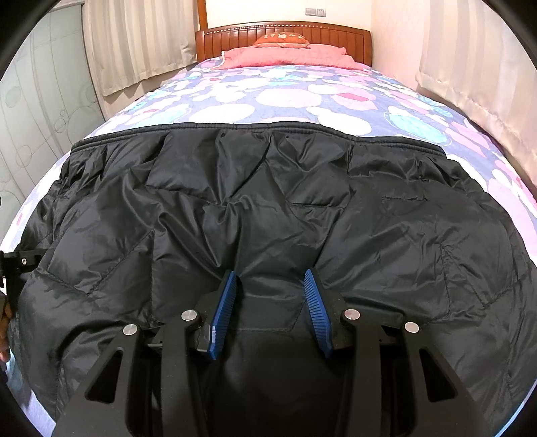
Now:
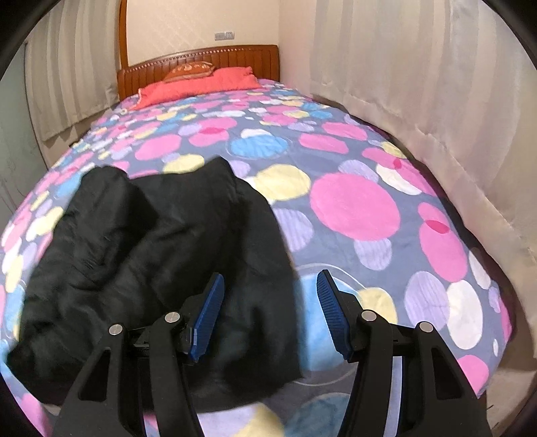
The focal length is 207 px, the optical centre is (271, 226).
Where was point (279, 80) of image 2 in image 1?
[372, 66]
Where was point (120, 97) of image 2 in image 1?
[198, 59]
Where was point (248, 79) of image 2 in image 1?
[347, 59]
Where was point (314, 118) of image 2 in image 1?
[439, 113]
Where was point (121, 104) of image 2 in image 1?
[199, 64]
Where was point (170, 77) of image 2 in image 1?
[262, 42]
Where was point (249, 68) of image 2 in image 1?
[343, 49]
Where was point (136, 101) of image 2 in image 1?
[219, 62]
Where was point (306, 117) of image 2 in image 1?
[432, 111]
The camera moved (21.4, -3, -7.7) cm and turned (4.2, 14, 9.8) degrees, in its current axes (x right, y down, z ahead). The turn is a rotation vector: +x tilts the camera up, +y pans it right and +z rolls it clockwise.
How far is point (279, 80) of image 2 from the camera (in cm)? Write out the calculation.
Same point in image 1: (372, 66)
Lens distortion: too large to triangulate
Depth by eye ≈ 146.9 cm
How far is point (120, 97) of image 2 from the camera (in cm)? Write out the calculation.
Same point in image 1: (198, 59)
Lens distortion: too large to triangulate
Depth by eye ≈ 116.6 cm
